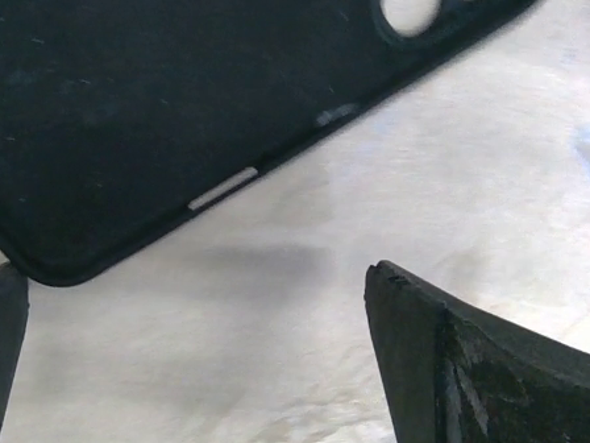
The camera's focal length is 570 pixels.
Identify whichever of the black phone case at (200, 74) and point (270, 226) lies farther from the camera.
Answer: Point (270, 226)
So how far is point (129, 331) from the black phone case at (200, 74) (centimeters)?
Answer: 7.7cm
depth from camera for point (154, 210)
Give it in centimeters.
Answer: 14.7cm
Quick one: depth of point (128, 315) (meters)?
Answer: 0.159m
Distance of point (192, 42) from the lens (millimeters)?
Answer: 131mm
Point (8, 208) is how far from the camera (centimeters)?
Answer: 13.2cm
